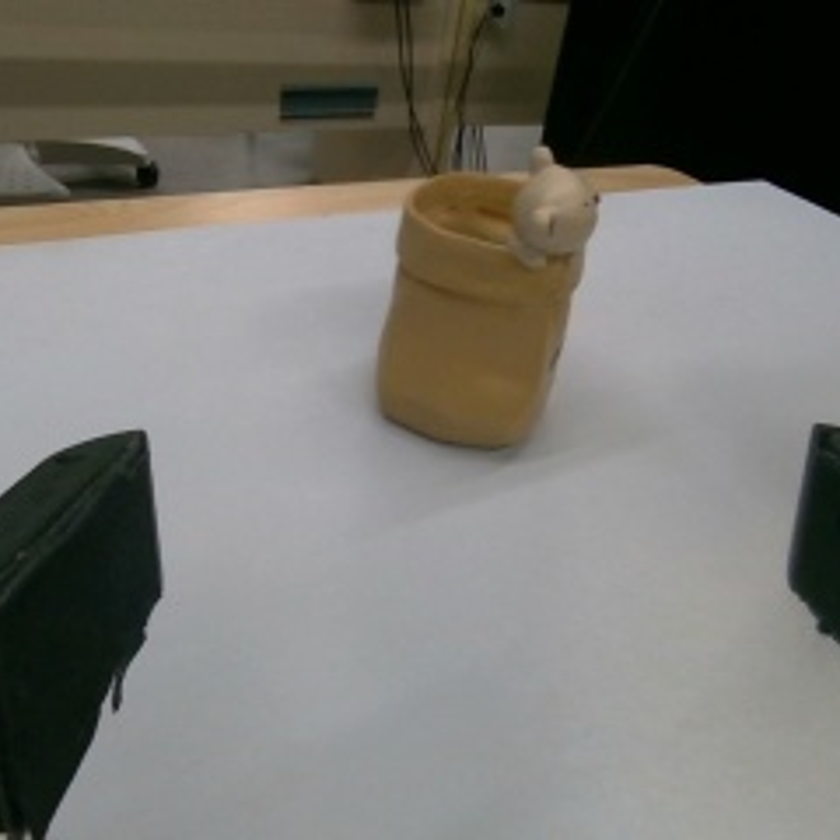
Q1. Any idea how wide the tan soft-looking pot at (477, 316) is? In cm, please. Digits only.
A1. 6.1

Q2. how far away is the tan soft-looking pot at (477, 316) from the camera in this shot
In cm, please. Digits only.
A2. 25.4

